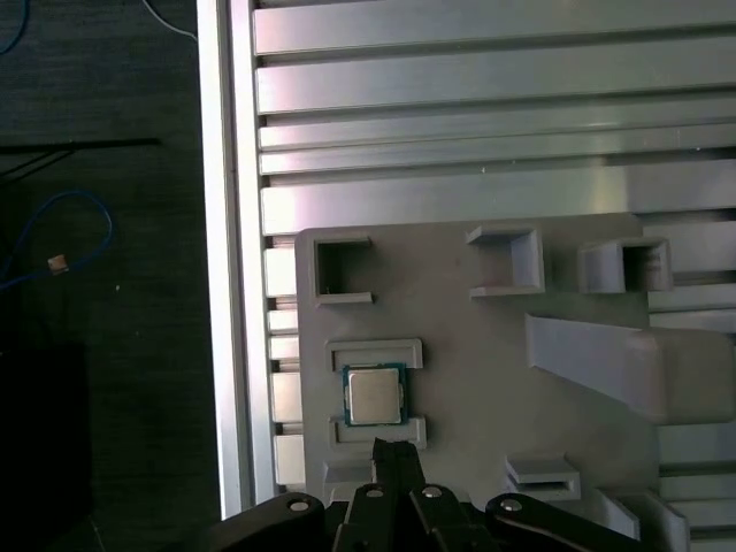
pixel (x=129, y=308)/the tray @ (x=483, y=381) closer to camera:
The tray @ (x=483, y=381).
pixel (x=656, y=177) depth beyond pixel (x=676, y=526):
4.5 cm.
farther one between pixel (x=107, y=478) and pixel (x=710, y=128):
Pixel (x=107, y=478).
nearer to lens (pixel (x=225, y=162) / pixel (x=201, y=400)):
Pixel (x=225, y=162).
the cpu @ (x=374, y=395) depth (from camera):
26.8 cm.
